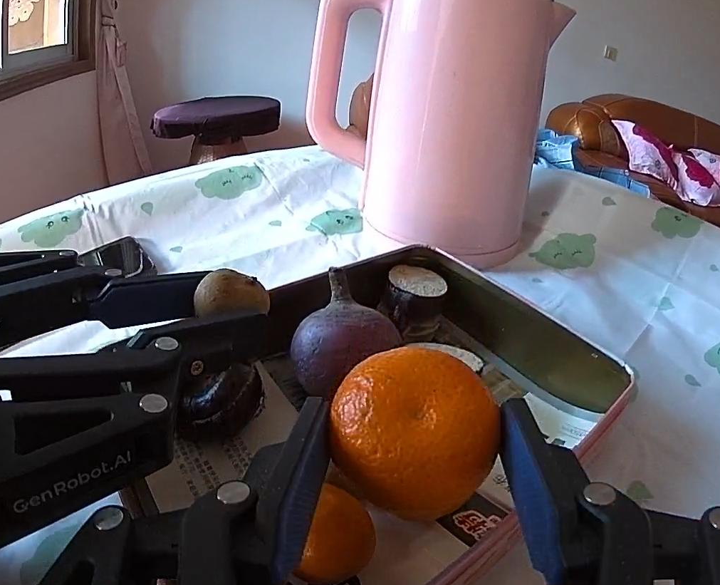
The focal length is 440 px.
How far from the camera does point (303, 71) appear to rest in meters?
2.124

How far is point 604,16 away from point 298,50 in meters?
1.896

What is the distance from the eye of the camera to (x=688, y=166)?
1940 millimetres

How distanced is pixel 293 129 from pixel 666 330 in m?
2.302

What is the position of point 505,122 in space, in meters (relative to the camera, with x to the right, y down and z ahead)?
(0.098, -0.118, 0.273)

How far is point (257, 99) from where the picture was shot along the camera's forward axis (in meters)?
1.989

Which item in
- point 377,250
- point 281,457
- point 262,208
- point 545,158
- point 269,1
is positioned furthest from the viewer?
point 269,1

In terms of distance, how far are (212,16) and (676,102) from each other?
309.0 centimetres

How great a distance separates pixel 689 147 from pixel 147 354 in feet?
10.303

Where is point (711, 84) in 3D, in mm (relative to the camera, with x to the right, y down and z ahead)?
(2605, -1624, 2237)

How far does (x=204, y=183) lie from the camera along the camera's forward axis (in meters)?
0.387

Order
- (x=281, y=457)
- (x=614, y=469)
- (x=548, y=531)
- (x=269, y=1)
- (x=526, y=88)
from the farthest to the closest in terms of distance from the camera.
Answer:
(x=269, y=1), (x=526, y=88), (x=614, y=469), (x=281, y=457), (x=548, y=531)

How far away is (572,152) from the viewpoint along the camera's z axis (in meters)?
1.194

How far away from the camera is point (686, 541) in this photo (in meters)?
0.054

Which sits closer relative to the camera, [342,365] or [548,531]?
[548,531]

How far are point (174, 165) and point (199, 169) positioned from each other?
6.716ft

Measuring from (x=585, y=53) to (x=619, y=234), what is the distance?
2595 mm

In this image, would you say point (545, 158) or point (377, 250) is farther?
point (545, 158)

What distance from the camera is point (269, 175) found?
41.5cm

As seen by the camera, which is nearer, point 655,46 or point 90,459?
point 90,459

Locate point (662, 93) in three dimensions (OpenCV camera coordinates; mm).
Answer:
(2075, -1426, 2293)

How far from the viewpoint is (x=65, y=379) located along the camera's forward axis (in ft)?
0.299

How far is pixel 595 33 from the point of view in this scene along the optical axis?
2.087m
